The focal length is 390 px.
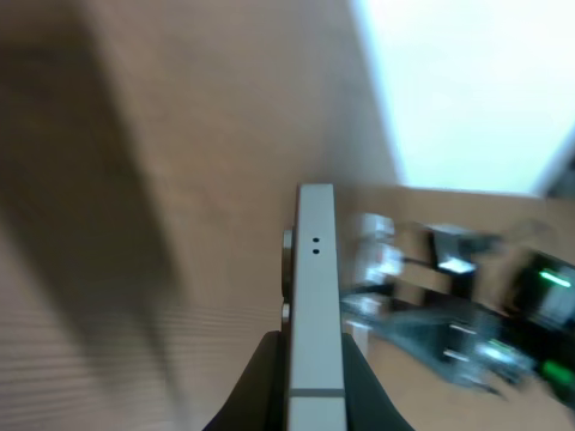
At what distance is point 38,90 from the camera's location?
15.6 centimetres

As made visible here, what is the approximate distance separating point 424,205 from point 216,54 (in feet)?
3.08

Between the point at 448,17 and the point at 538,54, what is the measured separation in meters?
0.15

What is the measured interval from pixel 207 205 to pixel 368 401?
217 millimetres

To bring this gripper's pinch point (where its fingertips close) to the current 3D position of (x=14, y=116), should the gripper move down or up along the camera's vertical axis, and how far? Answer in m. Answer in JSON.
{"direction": "up", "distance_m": 0.070}

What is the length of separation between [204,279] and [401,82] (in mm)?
549

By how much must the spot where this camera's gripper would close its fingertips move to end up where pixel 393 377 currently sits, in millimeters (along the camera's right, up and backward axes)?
(263, -380, -875)

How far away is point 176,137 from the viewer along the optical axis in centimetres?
23.0

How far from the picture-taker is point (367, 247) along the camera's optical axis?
71.5cm

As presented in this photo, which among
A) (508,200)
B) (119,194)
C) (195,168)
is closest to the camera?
(119,194)

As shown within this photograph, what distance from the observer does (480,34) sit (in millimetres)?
514

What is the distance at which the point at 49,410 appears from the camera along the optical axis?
0.573 feet

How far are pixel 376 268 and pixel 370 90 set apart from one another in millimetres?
321

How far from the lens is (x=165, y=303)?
0.24 meters

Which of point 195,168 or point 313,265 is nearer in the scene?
point 313,265

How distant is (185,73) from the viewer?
0.23m

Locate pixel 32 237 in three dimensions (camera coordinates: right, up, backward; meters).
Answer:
(-0.099, -0.009, -0.160)

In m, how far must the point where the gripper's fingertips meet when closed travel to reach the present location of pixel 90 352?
0.14

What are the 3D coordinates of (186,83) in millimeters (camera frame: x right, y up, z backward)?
(-58, 77, -232)

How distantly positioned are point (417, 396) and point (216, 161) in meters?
0.90

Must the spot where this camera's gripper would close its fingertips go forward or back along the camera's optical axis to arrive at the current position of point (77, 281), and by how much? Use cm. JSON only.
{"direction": "forward", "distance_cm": 8.6}

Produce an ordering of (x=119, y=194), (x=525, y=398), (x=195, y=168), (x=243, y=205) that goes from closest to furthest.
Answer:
(x=119, y=194) → (x=195, y=168) → (x=243, y=205) → (x=525, y=398)

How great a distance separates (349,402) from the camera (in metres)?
0.06

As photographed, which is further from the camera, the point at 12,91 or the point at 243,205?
the point at 243,205

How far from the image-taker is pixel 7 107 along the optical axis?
5.78 inches

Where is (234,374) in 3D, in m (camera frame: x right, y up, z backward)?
(-0.043, -0.131, -0.325)
